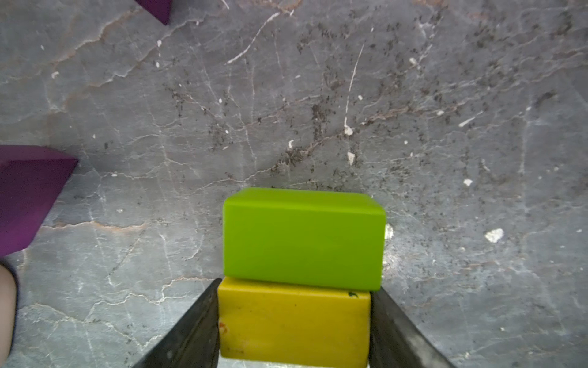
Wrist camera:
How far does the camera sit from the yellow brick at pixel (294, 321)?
7.5 cm.
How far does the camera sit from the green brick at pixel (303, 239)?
7.4 cm.
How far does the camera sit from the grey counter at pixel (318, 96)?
9.8 cm.
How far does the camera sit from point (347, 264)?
7.3 cm.
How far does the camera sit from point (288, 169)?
10.3 cm.
